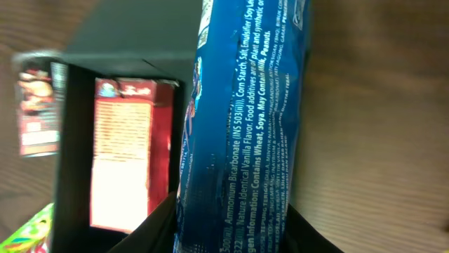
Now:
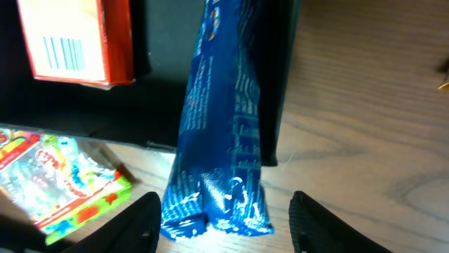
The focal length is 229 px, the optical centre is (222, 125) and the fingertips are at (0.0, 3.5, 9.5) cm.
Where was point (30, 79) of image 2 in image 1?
[87, 227]
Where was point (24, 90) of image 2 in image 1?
[81, 239]
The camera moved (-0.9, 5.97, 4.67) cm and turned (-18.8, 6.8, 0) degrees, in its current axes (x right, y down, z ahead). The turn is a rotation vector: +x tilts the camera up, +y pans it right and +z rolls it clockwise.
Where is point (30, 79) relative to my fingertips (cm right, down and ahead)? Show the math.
Match in image 1: (87, 227)
Lens distortion: small
Corrected for the turn = (87, 227) rotated by (18.8, -6.8, 0) degrees = (62, 150)
Shift in y = 150 - 79 = 71 px
Pixels from centre = 150 - 125 = 25 px
Depth = (focal length * move down - pixels from centre * move ahead) / shift = (229 * 5.97 - 25 * 4.67) / 71 = (1367.13 - 116.75) / 71 = 1250.38 / 71 = 17.6 cm
Right of the camera ≈ -15.0 cm
Down from the camera ≈ -3.6 cm
Offset = (right, down, depth) - fingertips = (-15.0, -3.6, 17.6) - (0.0, 3.5, 9.5) = (-15.0, -7.1, 8.1) cm
Between the fingers? no
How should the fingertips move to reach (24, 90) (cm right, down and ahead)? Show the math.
Match in image 1: (81, 239)
Lens distortion: small
Corrected for the turn = (81, 239) rotated by (18.8, -6.8, 0) degrees = (58, 161)
Shift in y = 161 - 90 = 71 px
Pixels from centre = 161 - 125 = 36 px
Depth = (focal length * move down - pixels from centre * move ahead) / shift = (229 * 5.97 - 36 * 4.67) / 71 = (1367.13 - 168.12) / 71 = 1199.01 / 71 = 16.9 cm
Right of the camera ≈ -14.9 cm
Down from the camera ≈ -2.6 cm
Offset = (right, down, depth) - fingertips = (-14.9, -2.6, 16.9) - (0.0, 3.5, 9.5) = (-14.9, -6.1, 7.4) cm
Between the fingers? no
